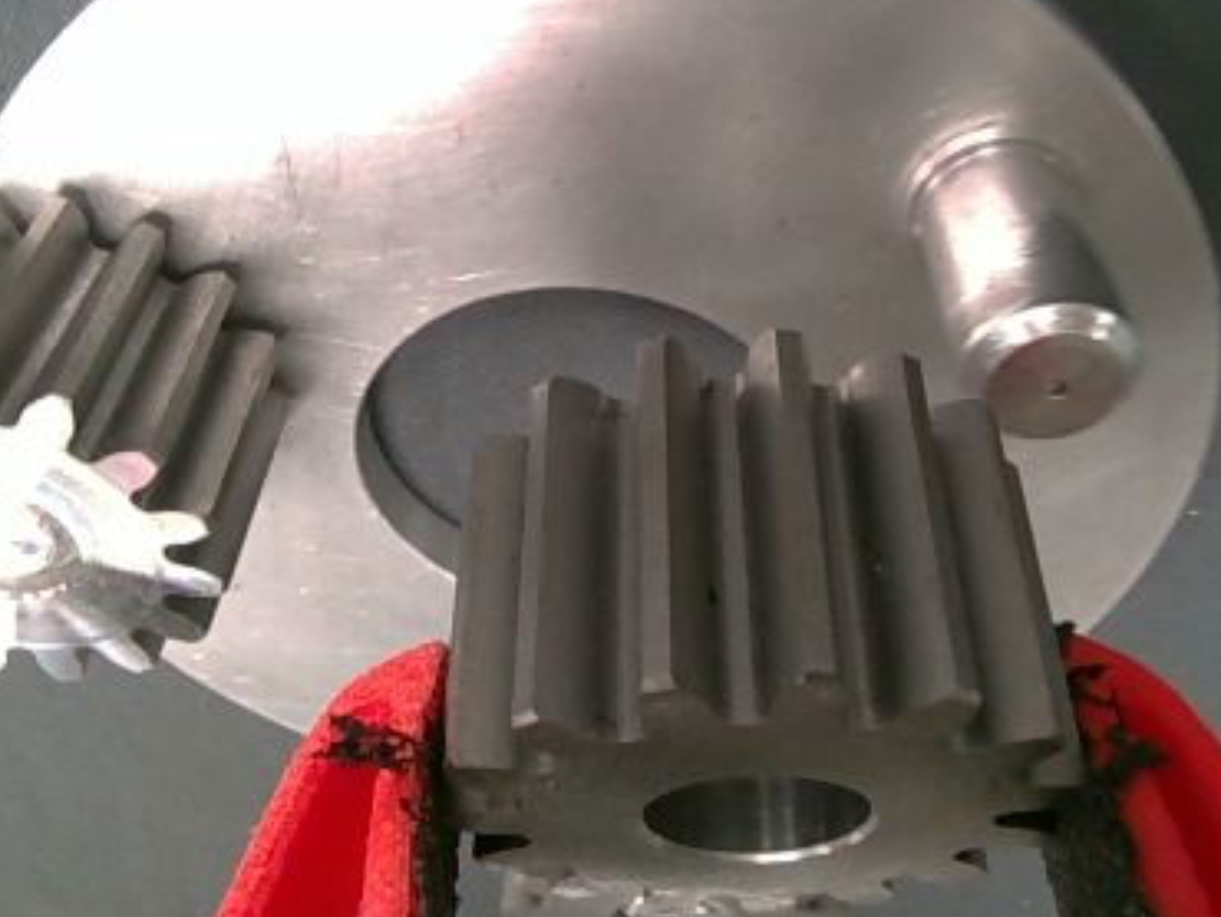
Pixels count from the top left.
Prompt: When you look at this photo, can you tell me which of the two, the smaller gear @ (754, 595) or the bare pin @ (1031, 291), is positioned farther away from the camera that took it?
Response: The bare pin.

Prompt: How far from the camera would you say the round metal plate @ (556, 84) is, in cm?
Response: 11 cm.

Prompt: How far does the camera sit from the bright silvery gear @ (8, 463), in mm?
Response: 106 mm.

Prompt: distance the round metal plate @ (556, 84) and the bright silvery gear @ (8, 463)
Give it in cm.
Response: 6 cm.

